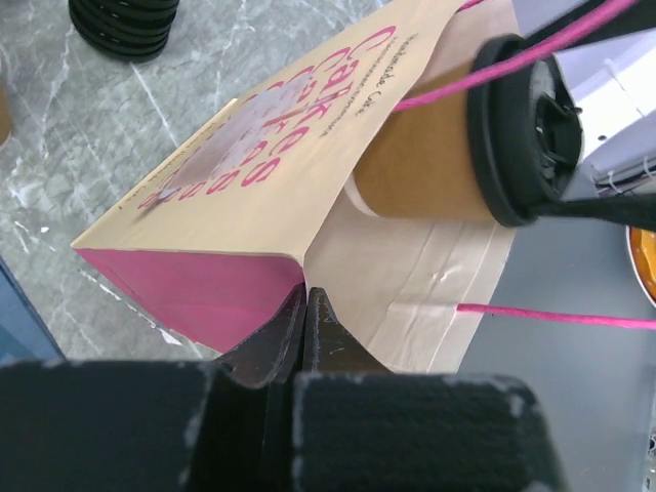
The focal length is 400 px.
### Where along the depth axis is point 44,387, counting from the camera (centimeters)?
Approximately 3.3 cm.

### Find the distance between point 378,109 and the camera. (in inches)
That's 6.0 in.

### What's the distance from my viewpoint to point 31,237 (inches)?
Its depth is about 13.1 in.

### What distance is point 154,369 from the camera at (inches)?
The camera is 1.3 in from point 154,369.

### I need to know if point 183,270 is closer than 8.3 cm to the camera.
No.

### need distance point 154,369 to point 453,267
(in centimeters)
Somewhere around 21.2 cm.

